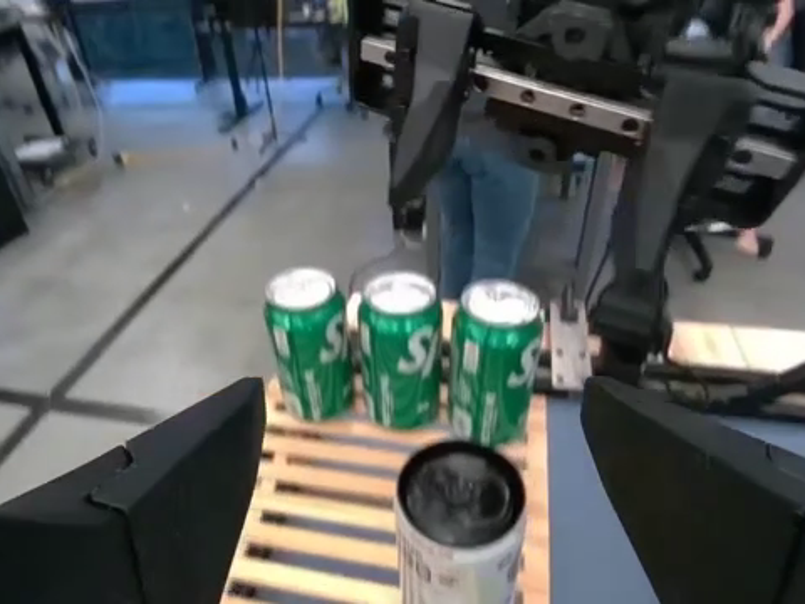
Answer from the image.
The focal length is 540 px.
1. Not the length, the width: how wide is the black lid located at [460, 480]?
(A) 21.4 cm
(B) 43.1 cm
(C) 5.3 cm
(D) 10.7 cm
C
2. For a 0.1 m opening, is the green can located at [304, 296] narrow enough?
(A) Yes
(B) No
A
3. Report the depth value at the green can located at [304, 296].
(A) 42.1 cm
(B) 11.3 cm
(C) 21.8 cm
A
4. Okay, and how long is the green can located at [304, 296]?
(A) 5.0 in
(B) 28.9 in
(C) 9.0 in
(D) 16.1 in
A
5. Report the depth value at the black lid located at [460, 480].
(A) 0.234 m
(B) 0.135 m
A
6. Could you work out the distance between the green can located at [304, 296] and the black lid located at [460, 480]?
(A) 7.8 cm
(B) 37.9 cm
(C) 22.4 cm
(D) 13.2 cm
C
